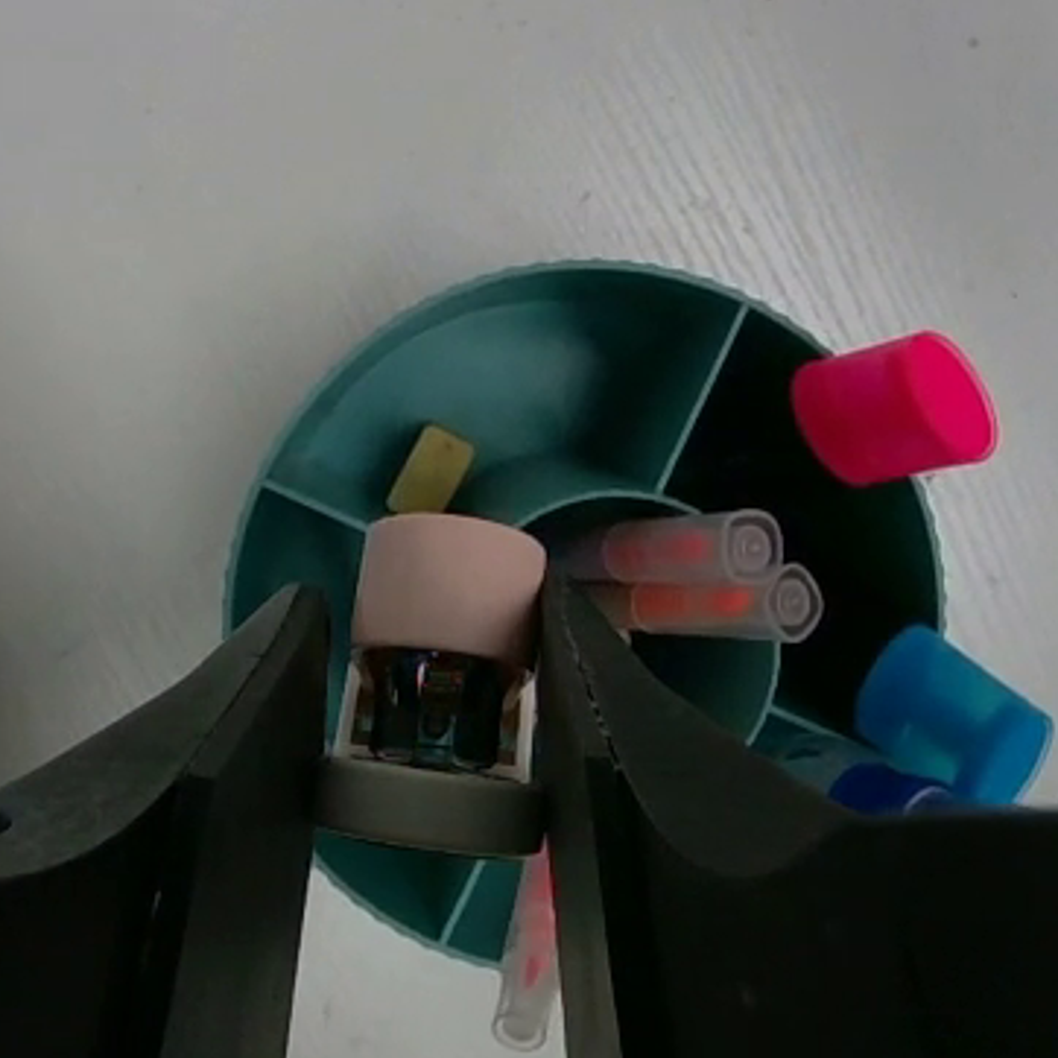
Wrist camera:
(1) Dragging the mouse pointer from the round teal plastic organiser cup to the pink cap at <887, 410> in this image, which way would it move, right or left?
Solution: right
(2) If the picture loses rows of pixels from its bottom, does the pink cap at <887, 410> outlast the blue cap at <939, 714>?
Solution: yes
(3) Suppose the round teal plastic organiser cup stays put and the pink cap at <887, 410> is blown away from it. Would the pink cap at <887, 410> drift to the right in the photo?
Solution: yes
(4) Was the camera aimed too far left to have the blue cap at <939, 714> centred?
Solution: yes
(5) Would the NumPy slice img[:, img.shape[1] // 2:] include the blue cap at <939, 714>?
Solution: yes
